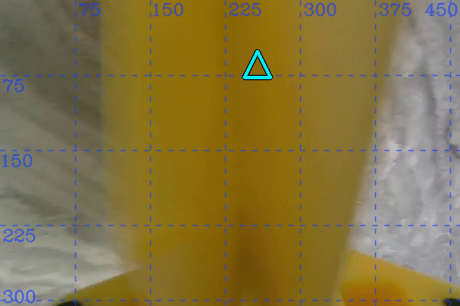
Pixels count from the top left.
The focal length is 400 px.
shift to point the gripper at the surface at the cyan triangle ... Left by 0.1 centimeters, up by 3.9 centimeters
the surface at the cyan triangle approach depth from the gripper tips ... 2.4 centimeters
